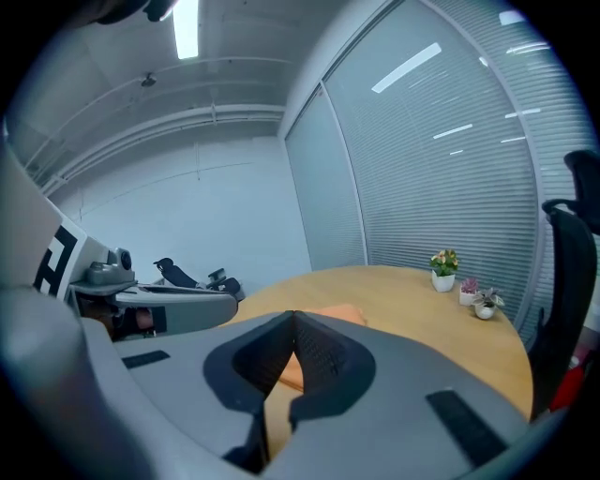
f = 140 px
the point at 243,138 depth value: 189.7 cm
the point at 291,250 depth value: 209.1 cm
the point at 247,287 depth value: 200.0 cm
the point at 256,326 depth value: 8.1 cm
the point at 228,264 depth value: 189.5 cm
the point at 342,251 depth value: 138.6 cm
